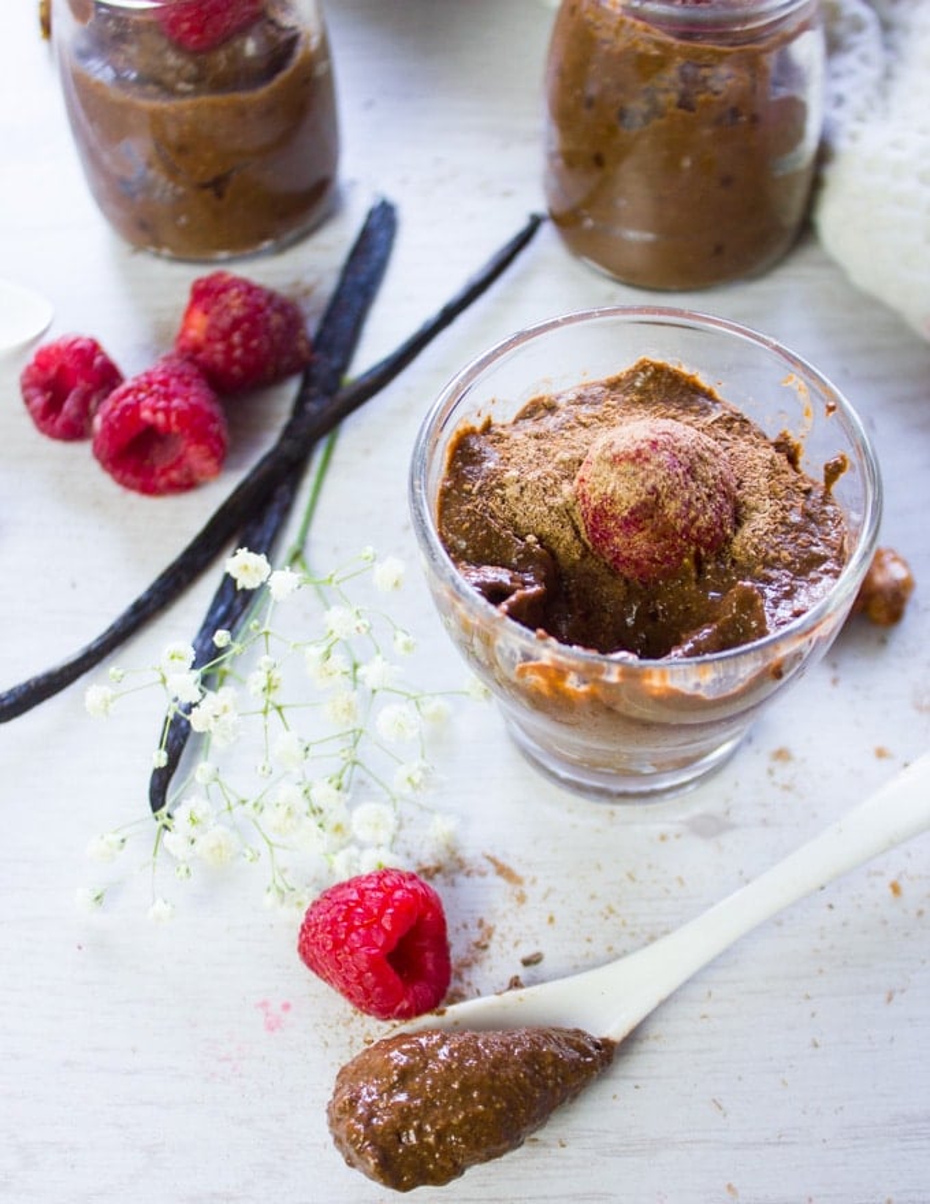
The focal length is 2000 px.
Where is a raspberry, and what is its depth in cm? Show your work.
Position in the image: (654, 497)
Opposite edges: (587, 538), (722, 457)
Span in pixels = √((722 − 587)² + (538 − 457)²) = 157 px
Actual span ≈ 2.3 cm
Distance = focal length × actual span / span in pixels = 2000 × 2.3 / 157 = 29.3 cm
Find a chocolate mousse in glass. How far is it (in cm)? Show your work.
Position in the image: (640, 537)
Opposite edges: (603, 795), (677, 311)
Span in pixels = √((677 − 603)² + (795 − 311)²) = 490 px
Actual span ≈ 7.3 cm
Distance = focal length × actual span / span in pixels = 2000 × 7.3 / 490 = 29.8 cm
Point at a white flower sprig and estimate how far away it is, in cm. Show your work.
Position in the image: (290, 740)
Opposite edges: (164, 918), (400, 563)
Span in pixels = √((400 − 164)² + (918 − 563)²) = 426 px
Actual span ≈ 6.7 cm
Distance = focal length × actual span / span in pixels = 2000 × 6.7 / 426 = 31.5 cm
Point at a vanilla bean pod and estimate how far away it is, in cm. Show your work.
Position in the image: (281, 500)
Opposite edges: (153, 812), (387, 208)
Span in pixels = √((387 − 153)² + (812 − 208)²) = 648 px
Actual span ≈ 12.1 cm
Distance = focal length × actual span / span in pixels = 2000 × 12.1 / 648 = 37.3 cm
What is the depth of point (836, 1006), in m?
0.300
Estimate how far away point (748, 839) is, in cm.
31.6
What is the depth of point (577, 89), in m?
0.356
